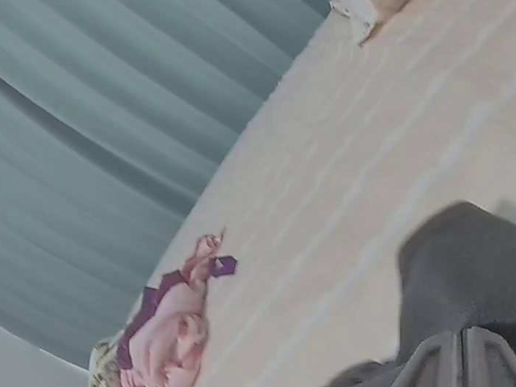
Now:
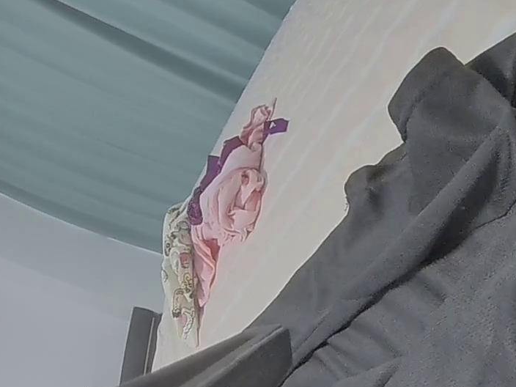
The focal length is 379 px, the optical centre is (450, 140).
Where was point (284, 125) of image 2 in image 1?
[232, 266]
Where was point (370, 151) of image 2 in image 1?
[352, 337]
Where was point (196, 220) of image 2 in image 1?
[126, 364]
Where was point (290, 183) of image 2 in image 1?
[237, 348]
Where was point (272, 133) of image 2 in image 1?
[218, 274]
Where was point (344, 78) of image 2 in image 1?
[308, 221]
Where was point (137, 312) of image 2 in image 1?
out of view
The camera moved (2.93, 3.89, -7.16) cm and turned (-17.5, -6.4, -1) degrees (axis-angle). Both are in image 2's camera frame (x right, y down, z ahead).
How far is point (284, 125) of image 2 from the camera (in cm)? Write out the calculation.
In image 1: (232, 266)
Lens distortion: too large to triangulate
Estimated depth ≈ 57.8 cm
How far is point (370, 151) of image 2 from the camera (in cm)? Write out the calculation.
In image 1: (352, 337)
Lens distortion: too large to triangulate
Estimated depth ≈ 31.3 cm
